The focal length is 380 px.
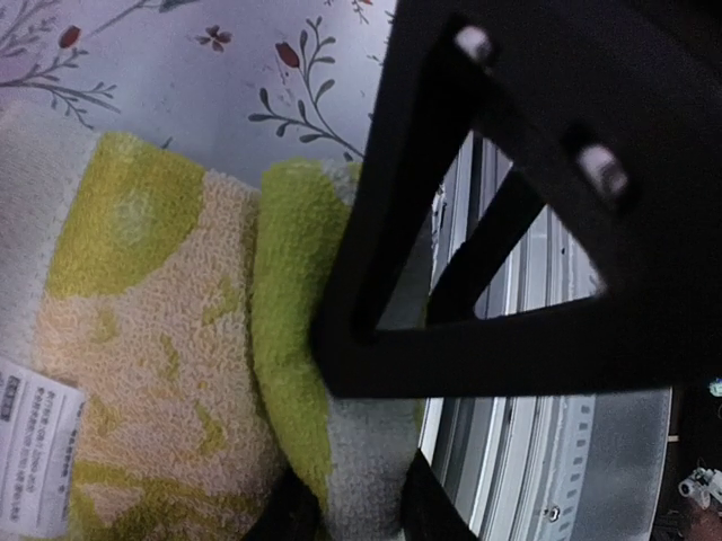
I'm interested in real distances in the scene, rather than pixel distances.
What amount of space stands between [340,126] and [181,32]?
0.200 ft

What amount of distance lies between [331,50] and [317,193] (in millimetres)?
77

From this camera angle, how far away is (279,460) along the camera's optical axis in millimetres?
86

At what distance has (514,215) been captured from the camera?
0.09 metres

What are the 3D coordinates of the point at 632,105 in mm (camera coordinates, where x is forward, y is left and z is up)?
(28, -26, 15)

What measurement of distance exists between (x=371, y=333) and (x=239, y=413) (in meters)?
0.04

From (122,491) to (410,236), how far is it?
0.270ft

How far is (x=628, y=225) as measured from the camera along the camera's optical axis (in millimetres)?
31

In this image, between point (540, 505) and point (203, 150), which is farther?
point (540, 505)

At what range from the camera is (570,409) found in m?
0.19

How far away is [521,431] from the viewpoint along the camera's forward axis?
160 mm

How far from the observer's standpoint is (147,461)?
0.224 feet

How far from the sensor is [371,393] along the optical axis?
0.226 feet

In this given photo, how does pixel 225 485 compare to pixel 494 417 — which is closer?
pixel 225 485

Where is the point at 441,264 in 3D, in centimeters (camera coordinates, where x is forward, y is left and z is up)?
(14.2, -3.1, 0.0)

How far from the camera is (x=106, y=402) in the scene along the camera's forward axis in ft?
0.22

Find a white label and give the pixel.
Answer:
(40, 457)

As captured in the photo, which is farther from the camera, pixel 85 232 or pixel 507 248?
pixel 507 248

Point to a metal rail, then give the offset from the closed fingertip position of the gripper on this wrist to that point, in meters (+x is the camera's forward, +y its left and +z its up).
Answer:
(530,452), offset (0.069, -0.086, -0.042)
